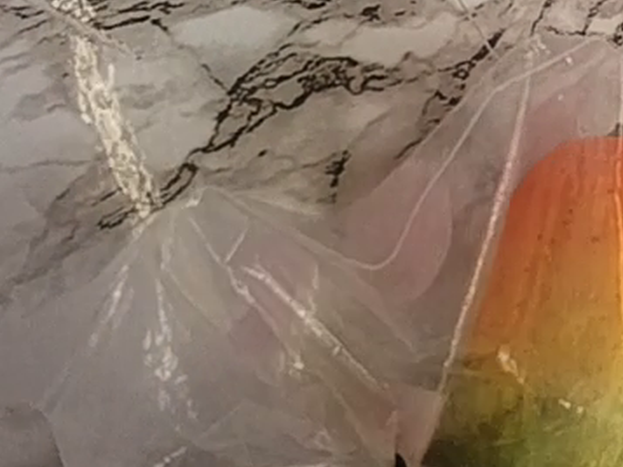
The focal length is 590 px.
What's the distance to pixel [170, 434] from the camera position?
The depth is 10.7 centimeters.

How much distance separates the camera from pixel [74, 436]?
It's about 10.0 centimeters away.

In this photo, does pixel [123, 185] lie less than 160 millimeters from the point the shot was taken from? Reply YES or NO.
YES

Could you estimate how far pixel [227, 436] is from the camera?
About 11.1 centimeters from the camera.

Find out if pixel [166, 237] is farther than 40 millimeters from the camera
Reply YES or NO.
YES

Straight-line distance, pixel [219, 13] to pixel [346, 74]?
Roughly 3.0 centimeters in a straight line.

